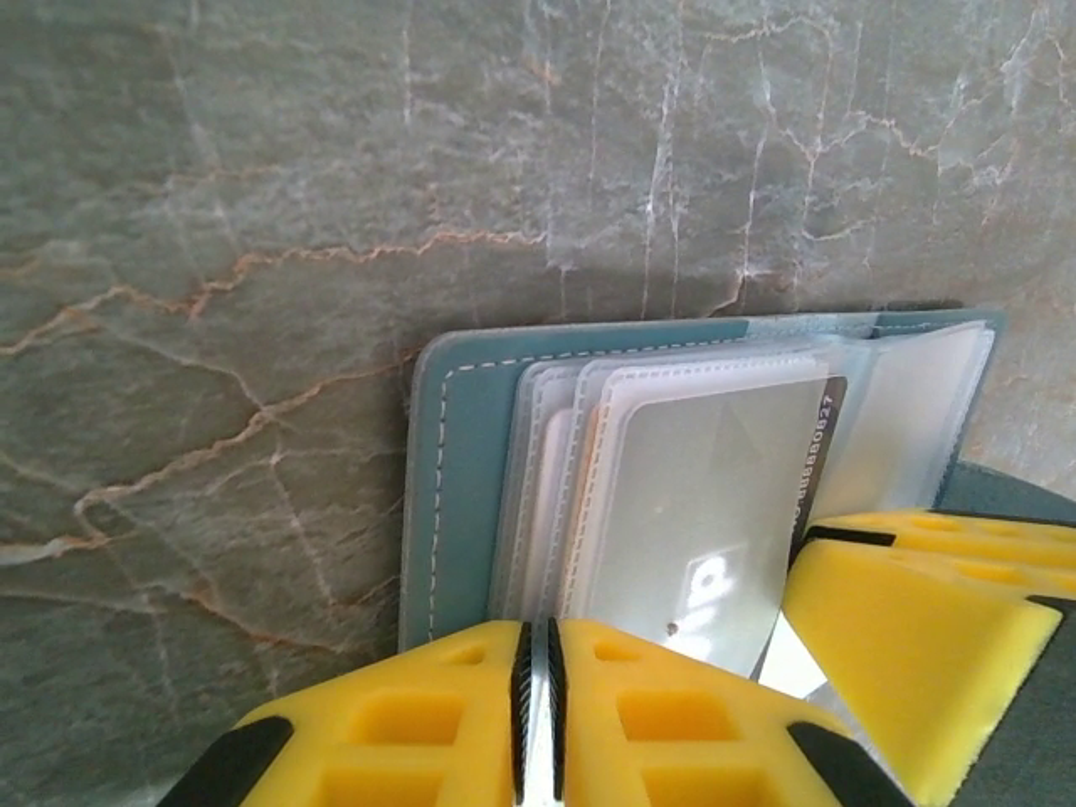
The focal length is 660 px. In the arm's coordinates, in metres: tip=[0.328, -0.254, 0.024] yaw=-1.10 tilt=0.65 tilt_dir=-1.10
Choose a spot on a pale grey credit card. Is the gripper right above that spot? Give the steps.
Pale grey credit card: pixel (706, 488)
Where the gripper would land: (493, 605)
Offset right in the picture ≈ 0.029 m
Offset up in the picture ≈ 0.017 m
Picture right, in the arm's axes = (cos(yaw), sin(yaw)) = (cos(-1.10), sin(-1.10)) = (0.454, -0.891)
Picture up, in the arm's axes = (-sin(yaw), cos(yaw)) = (0.891, 0.454)
Move = offset right × picture right + offset up × picture up = 0.029 × (0.454, -0.891) + 0.017 × (0.891, 0.454) = (0.028, -0.018) m
New position = tip + move = (0.328, -0.254) + (0.028, -0.018) = (0.356, -0.272) m
Distance to move = √(0.028² + (-0.018)²) = 0.033 m
Lined up (within 0.02 m)? 0.033 ≥ 0.02, so no
